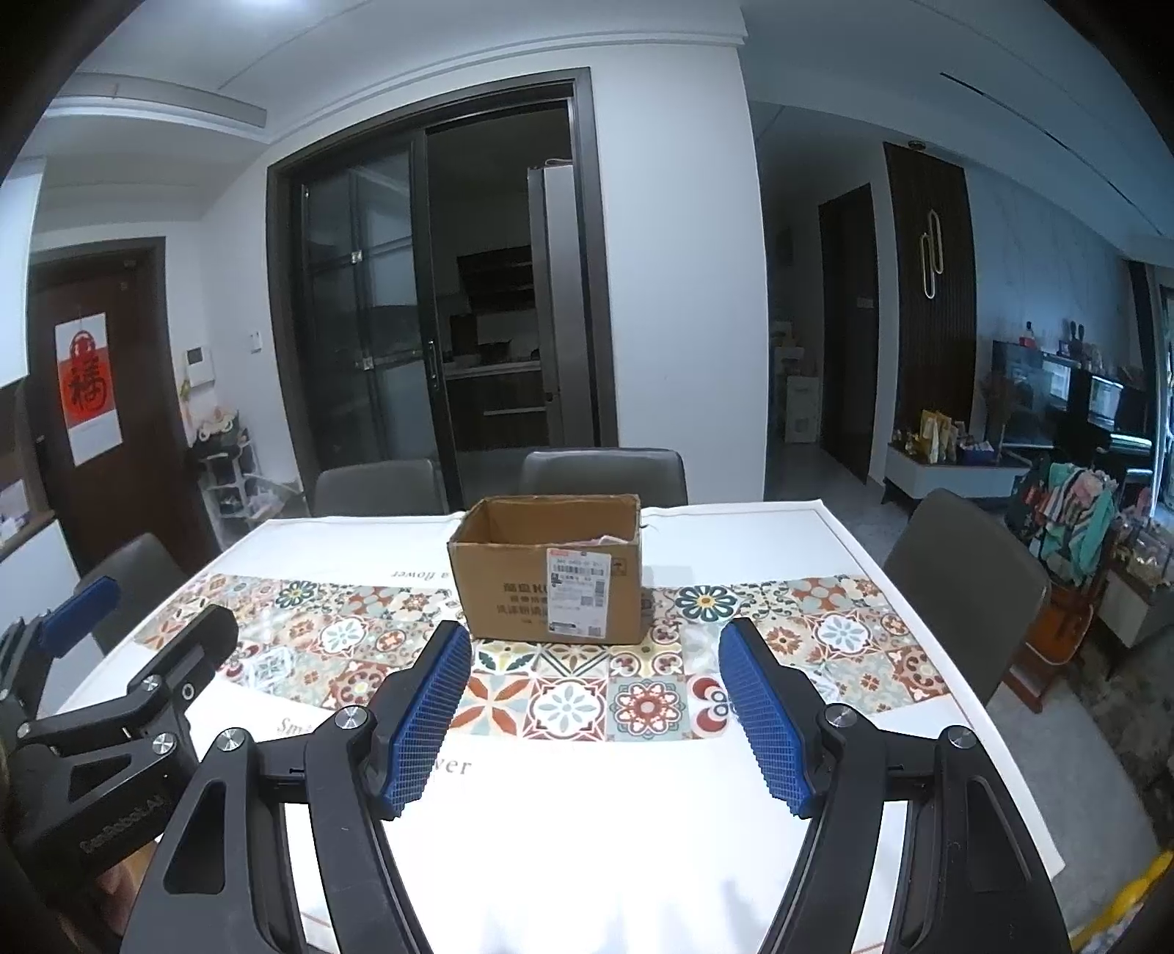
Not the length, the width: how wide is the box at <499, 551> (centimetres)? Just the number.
23.0
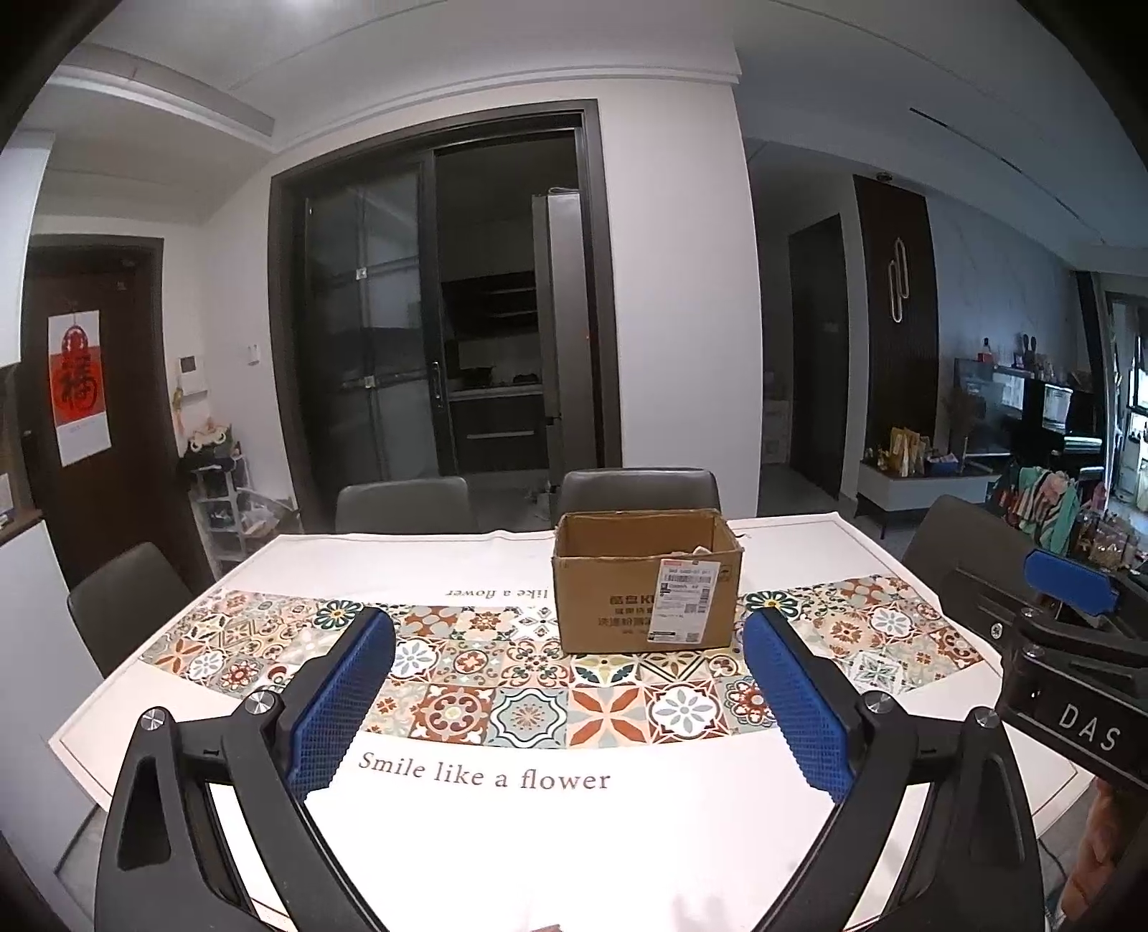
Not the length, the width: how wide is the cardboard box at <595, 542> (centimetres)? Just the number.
22.7
